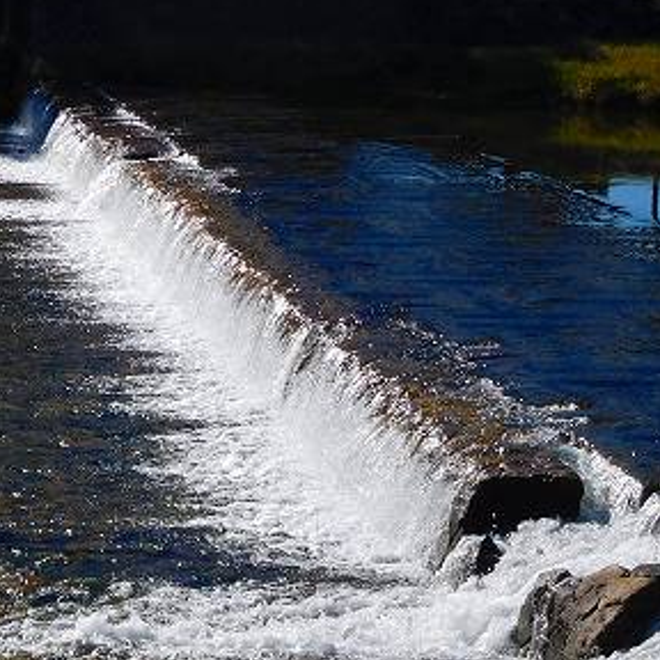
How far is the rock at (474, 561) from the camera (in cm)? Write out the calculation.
Edges: (439, 565), (503, 553)
Real size ≈ 30.3 cm
Size in the image = √((503 − 439)² + (565 − 553)²) = 65 px
Focal length ≈ 2190 px
Depth = focal length × real size ÷ size in the image = 2190 × 30.3 ÷ 65 = 1020.9 cm
